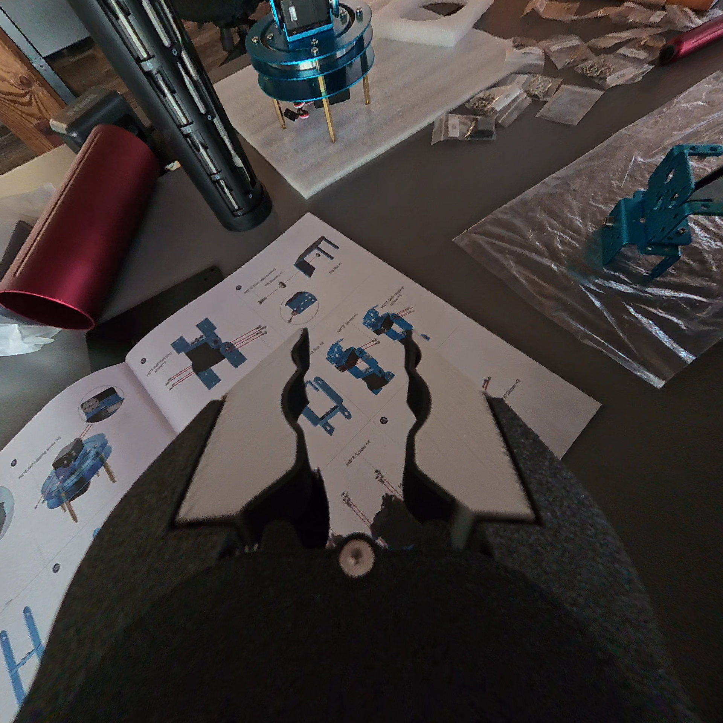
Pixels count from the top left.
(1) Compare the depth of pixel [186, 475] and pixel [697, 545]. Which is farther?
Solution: pixel [697, 545]
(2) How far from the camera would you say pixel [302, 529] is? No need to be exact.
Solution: approx. 7 inches
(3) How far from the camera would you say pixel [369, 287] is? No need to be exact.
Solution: approx. 10 inches
